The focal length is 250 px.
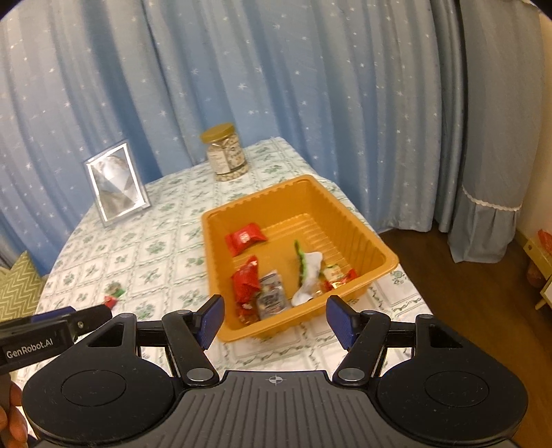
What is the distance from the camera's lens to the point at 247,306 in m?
0.31

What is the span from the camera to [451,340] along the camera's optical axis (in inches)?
2.57

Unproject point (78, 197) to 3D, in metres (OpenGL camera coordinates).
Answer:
(-0.835, 0.178, -0.866)

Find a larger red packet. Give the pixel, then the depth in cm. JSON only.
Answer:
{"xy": [245, 280], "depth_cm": 32.4}

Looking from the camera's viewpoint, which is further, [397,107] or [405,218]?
[405,218]

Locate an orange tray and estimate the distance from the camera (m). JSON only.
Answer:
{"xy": [344, 221], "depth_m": 0.359}

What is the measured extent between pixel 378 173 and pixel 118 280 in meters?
1.17

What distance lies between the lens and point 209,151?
0.65 metres

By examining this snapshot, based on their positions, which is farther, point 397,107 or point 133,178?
point 397,107

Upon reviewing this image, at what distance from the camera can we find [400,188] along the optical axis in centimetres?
125.7

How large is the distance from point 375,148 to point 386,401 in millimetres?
1173

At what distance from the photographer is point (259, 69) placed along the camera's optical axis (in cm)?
73.0

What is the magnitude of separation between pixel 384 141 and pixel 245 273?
1038 millimetres

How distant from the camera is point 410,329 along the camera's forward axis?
0.257 feet

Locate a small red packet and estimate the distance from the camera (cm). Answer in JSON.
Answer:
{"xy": [245, 238], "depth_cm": 44.0}

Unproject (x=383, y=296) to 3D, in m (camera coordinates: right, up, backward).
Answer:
(0.140, -0.075, -0.310)

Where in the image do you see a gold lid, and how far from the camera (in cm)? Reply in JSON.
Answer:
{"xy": [217, 132], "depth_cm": 62.2}

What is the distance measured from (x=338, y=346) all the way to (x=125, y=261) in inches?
19.04

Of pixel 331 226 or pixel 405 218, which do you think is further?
pixel 405 218

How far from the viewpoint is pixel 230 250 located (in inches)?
17.61

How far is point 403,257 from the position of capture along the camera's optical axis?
1291mm
